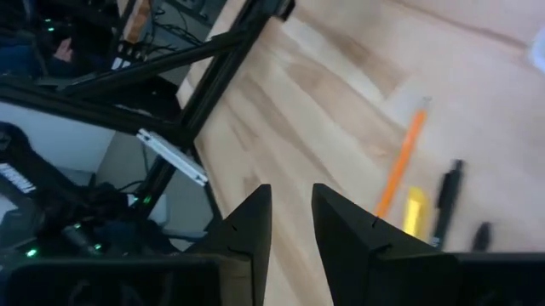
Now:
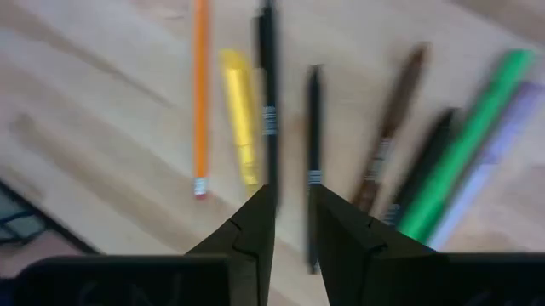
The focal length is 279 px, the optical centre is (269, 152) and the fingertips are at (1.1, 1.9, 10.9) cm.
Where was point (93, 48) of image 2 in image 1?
[318, 155]
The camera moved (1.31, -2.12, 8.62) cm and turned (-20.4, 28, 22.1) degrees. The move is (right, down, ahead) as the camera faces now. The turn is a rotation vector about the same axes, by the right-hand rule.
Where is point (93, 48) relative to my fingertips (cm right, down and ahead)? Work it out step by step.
Same point in image 1: (318, 155)
Lens distortion: small
Without the rotation = (318, 155) rotated by (20.4, -28, -22.1) degrees = (155, 58)
Shift in x = 155 - 93 = 62 px
Pixels from centre = 155 - 269 = -114 px
Depth = (focal length · move right - pixels from centre · move ahead) / shift = (279 · 1.31 - (-114) · 8.62) / 62 = (365.49 - (-982.68)) / 62 = 1348.17 / 62 = 21.7 cm
Right of the camera ≈ -13.8 cm
Down from the camera ≈ -8.3 cm
From the fingertips = (right, down, depth) - fingertips = (-13.8, -8.3, 21.7) - (1.1, 1.9, 10.9) = (-14.9, -10.2, 10.8) cm
Would closing now pinch that exact spot? no
